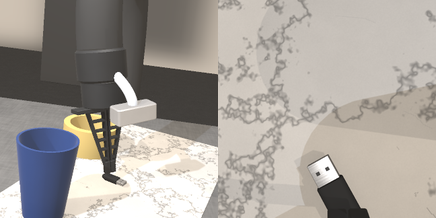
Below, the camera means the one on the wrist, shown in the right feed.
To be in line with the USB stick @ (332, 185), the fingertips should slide 6 millimetres to the left.
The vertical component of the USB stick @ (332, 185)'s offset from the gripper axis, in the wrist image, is 11 millimetres up.
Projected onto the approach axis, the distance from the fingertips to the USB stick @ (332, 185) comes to 9 millimetres.
